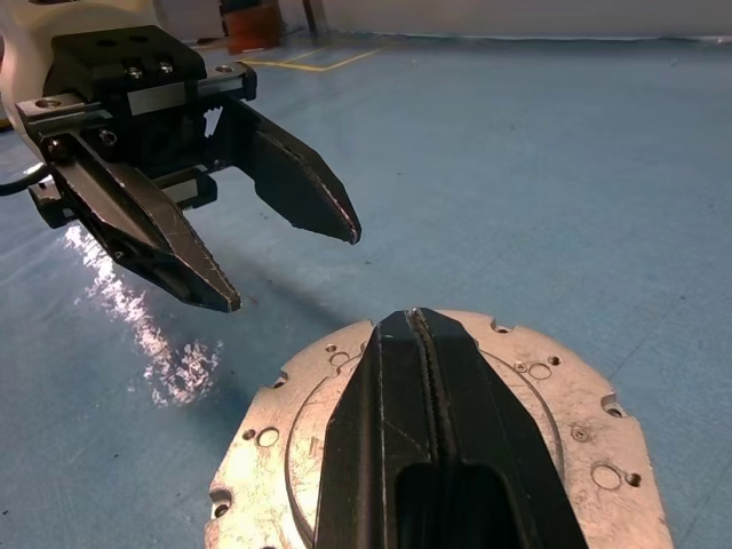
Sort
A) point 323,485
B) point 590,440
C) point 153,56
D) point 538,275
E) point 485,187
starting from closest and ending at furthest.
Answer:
point 323,485
point 590,440
point 153,56
point 538,275
point 485,187

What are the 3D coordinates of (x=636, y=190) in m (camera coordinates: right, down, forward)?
(0.139, -0.044, 0.227)

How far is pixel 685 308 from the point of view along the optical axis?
156 mm

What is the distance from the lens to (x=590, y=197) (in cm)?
23.0

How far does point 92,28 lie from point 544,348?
0.553 feet

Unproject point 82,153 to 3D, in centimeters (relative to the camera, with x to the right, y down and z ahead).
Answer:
(-8.0, -3.5, 12.8)

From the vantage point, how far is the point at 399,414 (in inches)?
2.55

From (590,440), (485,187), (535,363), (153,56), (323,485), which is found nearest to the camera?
(323,485)

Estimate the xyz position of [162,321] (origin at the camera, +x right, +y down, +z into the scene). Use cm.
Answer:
(-9.2, 2.1, 20.8)

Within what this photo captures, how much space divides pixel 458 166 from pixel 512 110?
111 mm

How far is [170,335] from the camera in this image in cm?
19.8

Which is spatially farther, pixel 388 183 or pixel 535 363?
pixel 388 183

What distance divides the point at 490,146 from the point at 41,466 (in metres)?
0.290

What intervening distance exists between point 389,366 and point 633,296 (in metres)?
0.132

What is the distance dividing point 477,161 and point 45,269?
0.280m

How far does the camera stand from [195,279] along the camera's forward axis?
0.112 metres

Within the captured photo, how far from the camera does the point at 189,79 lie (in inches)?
5.70

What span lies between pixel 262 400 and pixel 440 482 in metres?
0.063

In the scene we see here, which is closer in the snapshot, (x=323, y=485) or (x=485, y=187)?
(x=323, y=485)

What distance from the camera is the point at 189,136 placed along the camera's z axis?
159mm

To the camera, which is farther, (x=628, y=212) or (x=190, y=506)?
(x=628, y=212)

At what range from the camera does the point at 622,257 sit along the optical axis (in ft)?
0.606

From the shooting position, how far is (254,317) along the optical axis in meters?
0.196
